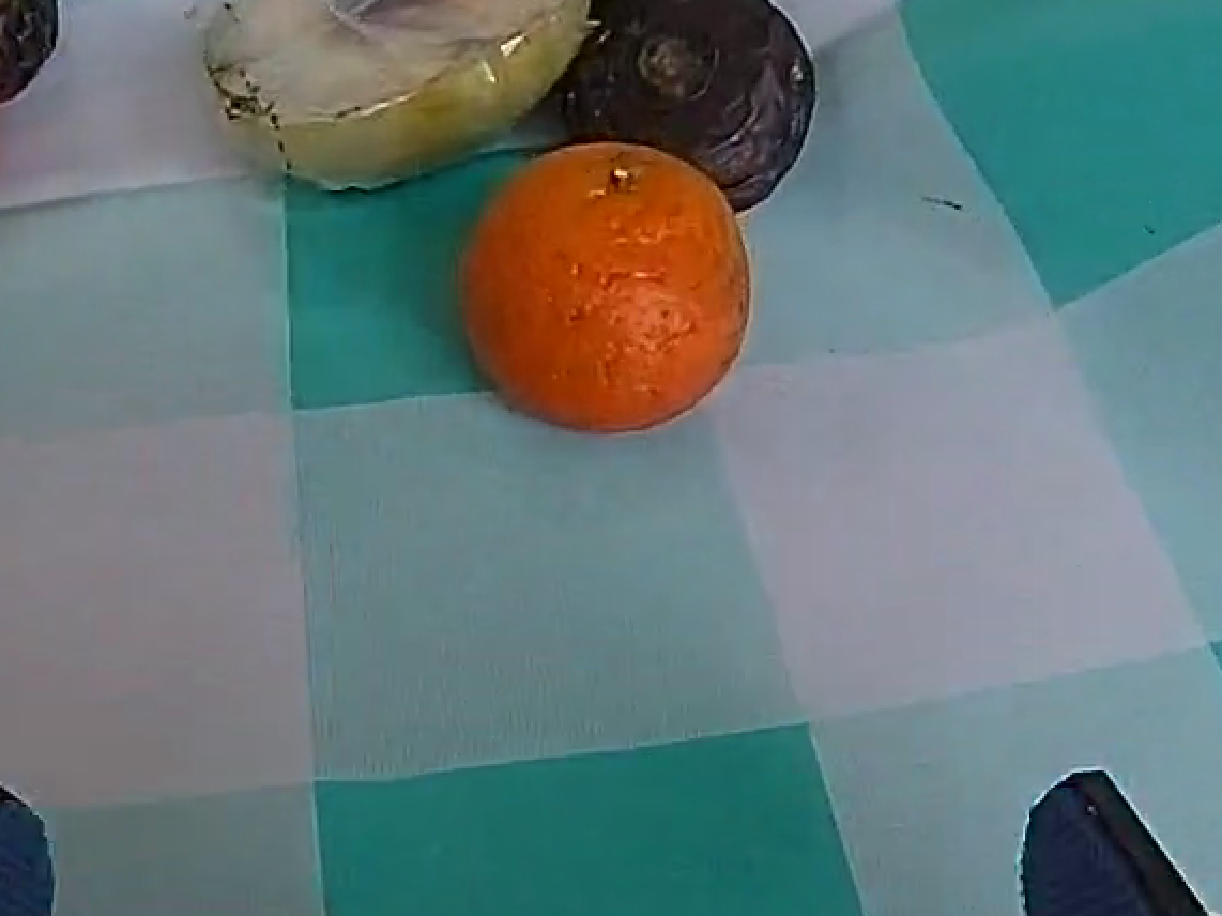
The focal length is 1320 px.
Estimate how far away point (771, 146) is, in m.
0.196
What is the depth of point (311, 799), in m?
0.142
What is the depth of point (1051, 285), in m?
0.187
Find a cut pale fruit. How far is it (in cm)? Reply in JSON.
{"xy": [362, 65], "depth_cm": 18.8}
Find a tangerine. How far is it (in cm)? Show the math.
Location: (613, 257)
Edges: (461, 286), (750, 286)
Span in pixels = 750 - 461 = 289 px
Real span ~ 3.7 cm
Distance = focal length * real span / span in pixels = 1320 * 3.7 / 289 = 16.9 cm
